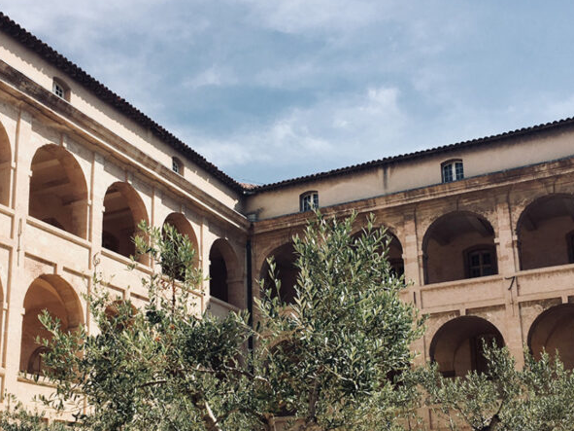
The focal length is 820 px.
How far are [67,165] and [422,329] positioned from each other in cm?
1471

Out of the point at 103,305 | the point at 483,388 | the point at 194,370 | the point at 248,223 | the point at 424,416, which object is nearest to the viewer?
the point at 194,370

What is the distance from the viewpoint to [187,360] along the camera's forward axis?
7.06 metres

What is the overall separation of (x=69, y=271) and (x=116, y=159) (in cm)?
369

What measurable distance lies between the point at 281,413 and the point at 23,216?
12.7 meters

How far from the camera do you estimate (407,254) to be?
24850mm

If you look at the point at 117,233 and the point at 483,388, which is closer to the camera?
the point at 483,388

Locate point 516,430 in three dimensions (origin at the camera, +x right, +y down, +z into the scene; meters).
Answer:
(2.71, 2.53, 9.60)

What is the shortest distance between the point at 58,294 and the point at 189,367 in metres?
13.8

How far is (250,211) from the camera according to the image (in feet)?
93.0

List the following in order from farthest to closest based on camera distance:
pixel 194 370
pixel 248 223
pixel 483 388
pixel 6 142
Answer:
pixel 248 223 → pixel 6 142 → pixel 483 388 → pixel 194 370

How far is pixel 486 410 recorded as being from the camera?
12.9 m

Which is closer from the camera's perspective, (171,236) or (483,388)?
(171,236)

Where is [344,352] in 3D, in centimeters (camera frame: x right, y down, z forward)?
(47, 111, 663)

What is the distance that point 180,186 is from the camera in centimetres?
2374

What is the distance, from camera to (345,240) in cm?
767

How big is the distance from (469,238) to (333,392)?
21.6 m

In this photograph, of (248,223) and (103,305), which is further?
(248,223)

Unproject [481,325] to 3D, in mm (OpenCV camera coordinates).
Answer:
(6083, 3442, 25675)

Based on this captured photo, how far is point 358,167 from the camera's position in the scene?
26581mm

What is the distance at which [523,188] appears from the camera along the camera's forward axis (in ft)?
78.3

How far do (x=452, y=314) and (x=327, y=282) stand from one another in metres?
17.1

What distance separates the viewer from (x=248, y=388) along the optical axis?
751 centimetres
